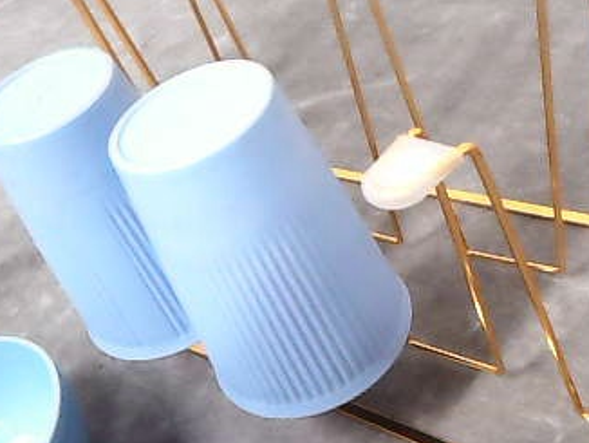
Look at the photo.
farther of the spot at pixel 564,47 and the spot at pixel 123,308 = The spot at pixel 564,47
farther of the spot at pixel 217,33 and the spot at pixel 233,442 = The spot at pixel 217,33
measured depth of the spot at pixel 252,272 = 0.259 metres
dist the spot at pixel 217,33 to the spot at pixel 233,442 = 0.366 metres
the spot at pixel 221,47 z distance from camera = 0.612 metres
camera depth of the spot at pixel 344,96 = 0.505 metres
